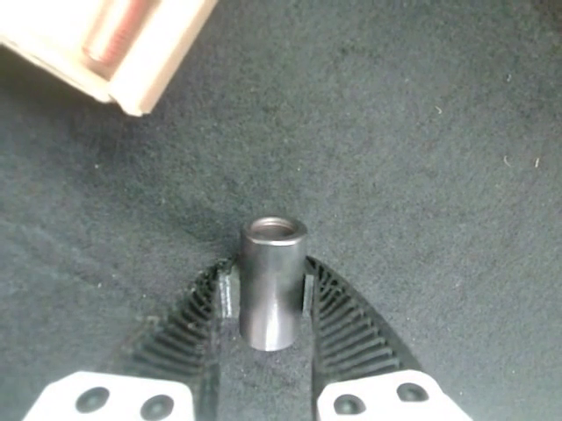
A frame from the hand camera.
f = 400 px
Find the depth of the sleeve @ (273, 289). It's roughly 4.6 inches from the lens.
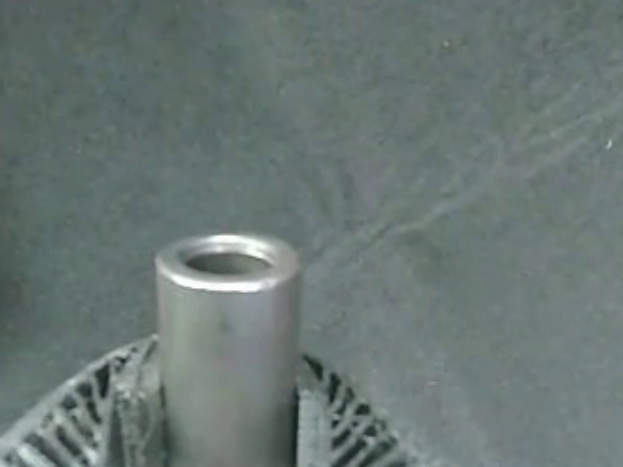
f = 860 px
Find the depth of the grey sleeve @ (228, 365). It's roughly 4.3 inches from the lens.
